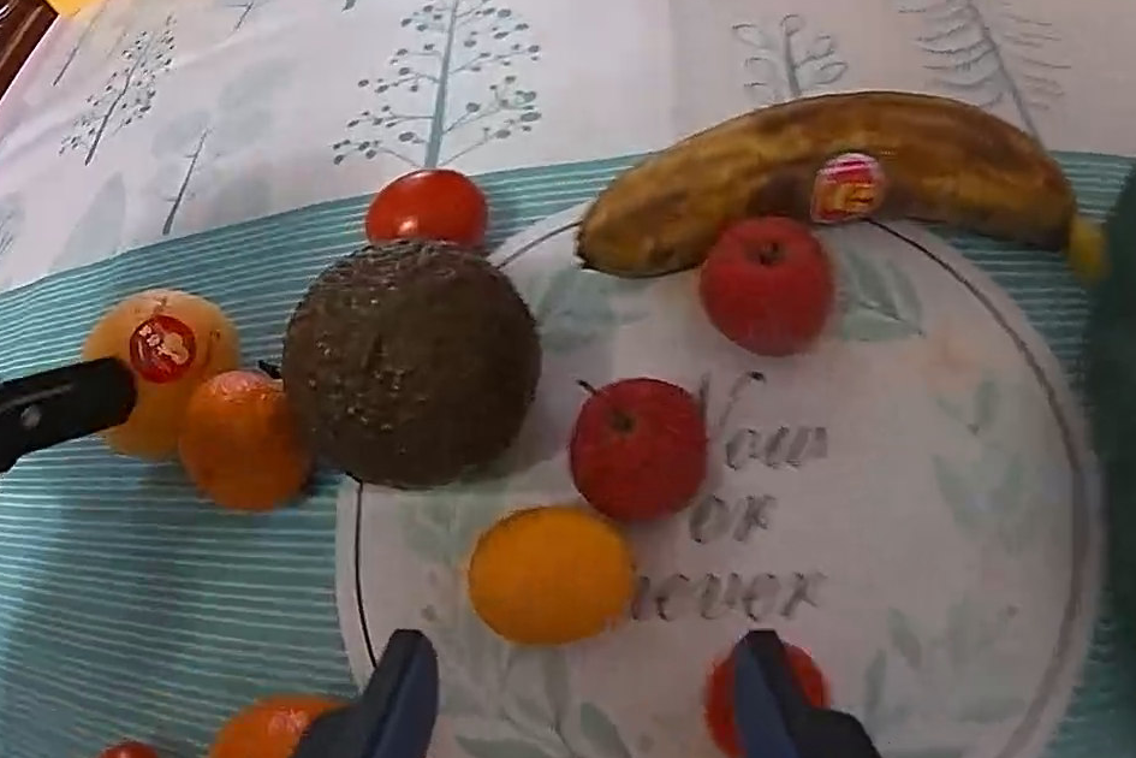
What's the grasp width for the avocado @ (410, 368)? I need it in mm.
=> I'd put it at 60 mm.
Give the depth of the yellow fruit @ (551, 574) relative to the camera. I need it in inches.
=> Around 6.2 in.
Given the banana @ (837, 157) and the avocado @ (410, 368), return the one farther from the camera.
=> Probably the banana.
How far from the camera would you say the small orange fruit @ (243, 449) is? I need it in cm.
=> It's 18.4 cm away.
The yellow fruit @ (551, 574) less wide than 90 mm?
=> Yep
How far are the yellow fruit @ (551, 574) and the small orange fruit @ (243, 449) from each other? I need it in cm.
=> About 9.3 cm.
